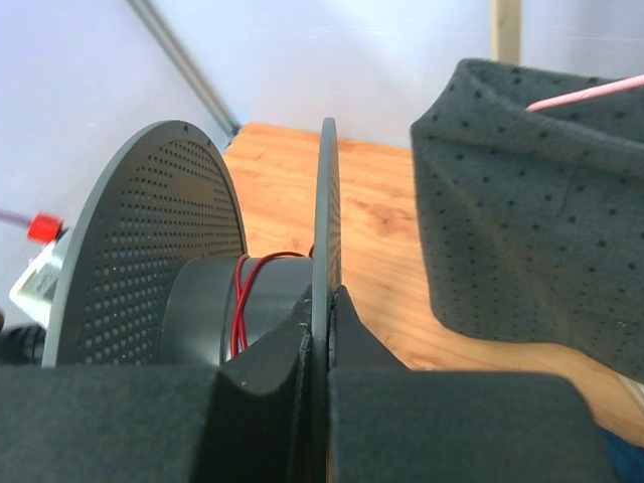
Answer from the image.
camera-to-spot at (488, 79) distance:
24.3cm.
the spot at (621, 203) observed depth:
24.3cm.
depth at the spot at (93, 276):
12.0cm.
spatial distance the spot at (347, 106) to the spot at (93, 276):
69.1cm.
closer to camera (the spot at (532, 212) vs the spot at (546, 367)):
The spot at (532, 212).
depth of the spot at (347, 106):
75.6cm.
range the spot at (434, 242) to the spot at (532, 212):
12.4cm.
